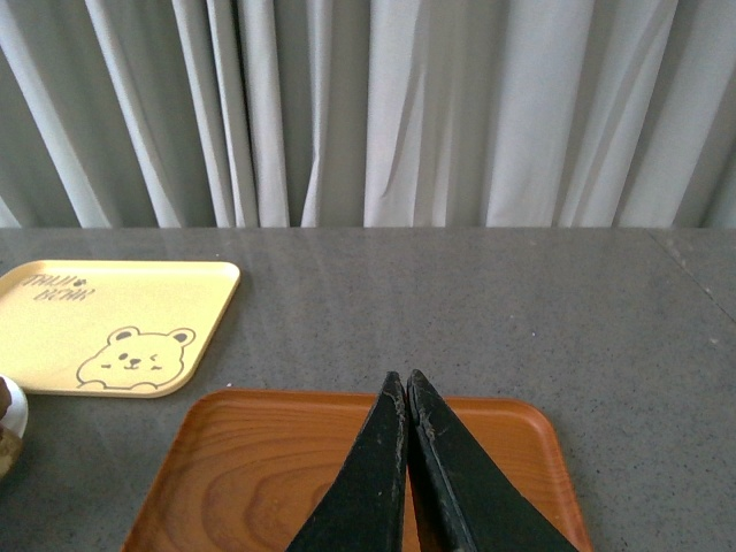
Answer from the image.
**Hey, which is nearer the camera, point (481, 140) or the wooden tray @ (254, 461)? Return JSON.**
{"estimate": "wooden tray @ (254, 461)"}

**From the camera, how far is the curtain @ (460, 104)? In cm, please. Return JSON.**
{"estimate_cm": 59.1}

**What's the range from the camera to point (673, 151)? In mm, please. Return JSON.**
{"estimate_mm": 602}

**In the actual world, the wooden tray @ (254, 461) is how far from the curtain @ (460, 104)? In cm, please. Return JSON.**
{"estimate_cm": 48.5}

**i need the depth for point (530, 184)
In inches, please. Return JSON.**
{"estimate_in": 24.8}

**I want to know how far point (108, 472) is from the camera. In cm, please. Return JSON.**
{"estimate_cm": 35.7}

